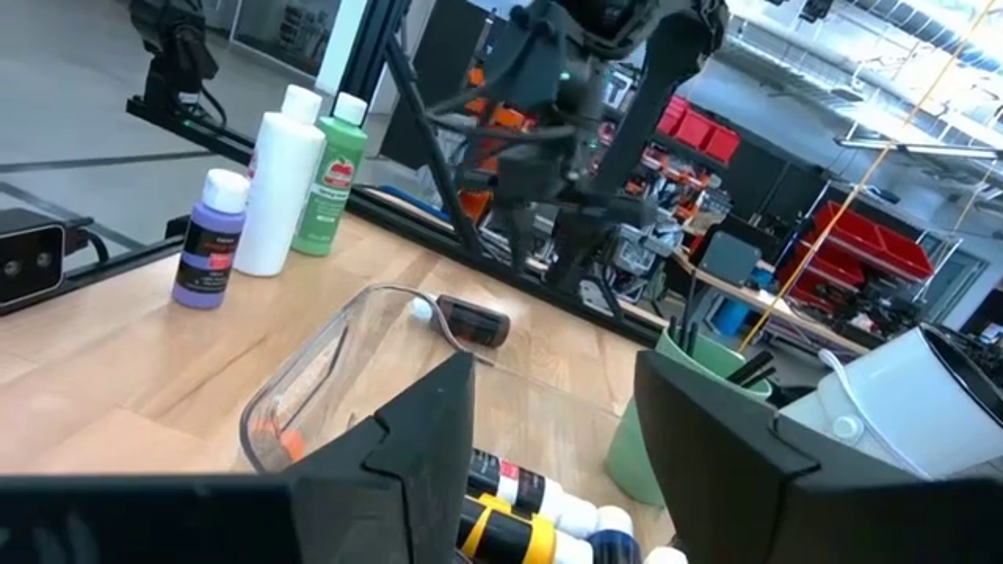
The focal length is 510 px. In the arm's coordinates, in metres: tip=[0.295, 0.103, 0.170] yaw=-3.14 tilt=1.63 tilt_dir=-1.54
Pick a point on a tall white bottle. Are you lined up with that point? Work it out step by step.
Tall white bottle: pixel (290, 140)
Spot straight below the gripper: below the picture
Error right in the picture ≈ -0.184 m
Error up in the picture ≈ 0.316 m
Picture right, in the arm's axes = (cos(yaw), sin(yaw)) = (cos(-3.14), sin(-3.14)) = (-1.000, -0.002)
Picture up, in the arm's axes = (-sin(yaw), cos(yaw)) = (0.002, -1.000)
Move = error right × picture right + error up × picture up = -0.184 × (-1.000, -0.002) + 0.316 × (0.002, -1.000) = (0.185, -0.316) m
New position = tip + move = (0.295, 0.103) + (0.185, -0.316) = (0.480, -0.213) m
Length of the move = √(0.185² + (-0.316)²) = 0.366 m
Lined up (within 0.02 m)? 0.366 ≥ 0.02, so no
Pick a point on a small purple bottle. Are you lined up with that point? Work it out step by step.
Small purple bottle: pixel (213, 226)
Spot straight below the gripper: below the picture
Error right in the picture ≈ -0.192 m
Error up in the picture ≈ 0.243 m
Picture right, in the arm's axes = (cos(yaw), sin(yaw)) = (cos(-3.14), sin(-3.14)) = (-1.000, -0.002)
Picture up, in the arm's axes = (-sin(yaw), cos(yaw)) = (0.002, -1.000)
Move = error right × picture right + error up × picture up = -0.192 × (-1.000, -0.002) + 0.243 × (0.002, -1.000) = (0.192, -0.243) m
New position = tip + move = (0.295, 0.103) + (0.192, -0.243) = (0.487, -0.140) m
Length of the move = √(0.192² + (-0.243)²) = 0.310 m
Lined up (within 0.02 m)? 0.310 ≥ 0.02, so no
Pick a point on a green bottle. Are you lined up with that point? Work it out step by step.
Green bottle: pixel (342, 132)
Spot straight below the gripper: below the picture
Error right in the picture ≈ -0.172 m
Error up in the picture ≈ 0.399 m
Picture right, in the arm's axes = (cos(yaw), sin(yaw)) = (cos(-3.14), sin(-3.14)) = (-1.000, -0.002)
Picture up, in the arm's axes = (-sin(yaw), cos(yaw)) = (0.002, -1.000)
Move = error right × picture right + error up × picture up = -0.172 × (-1.000, -0.002) + 0.399 × (0.002, -1.000) = (0.173, -0.399) m
New position = tip + move = (0.295, 0.103) + (0.173, -0.399) = (0.468, -0.296) m
Length of the move = √(0.173² + (-0.399)²) = 0.435 m
Lined up (within 0.02 m)? 0.435 ≥ 0.02, so no
